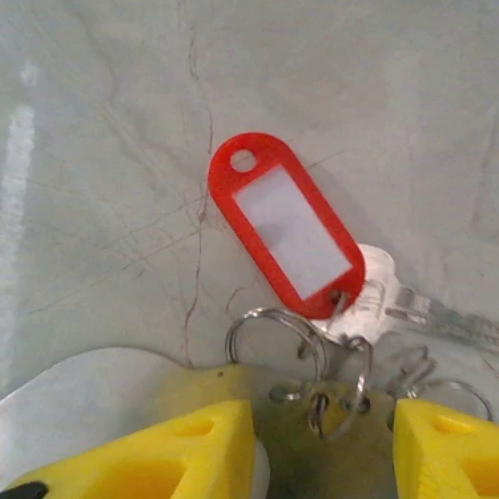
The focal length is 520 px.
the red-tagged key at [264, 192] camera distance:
12.5 cm
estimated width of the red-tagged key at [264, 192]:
2.2 cm
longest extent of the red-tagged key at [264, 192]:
4.9 cm
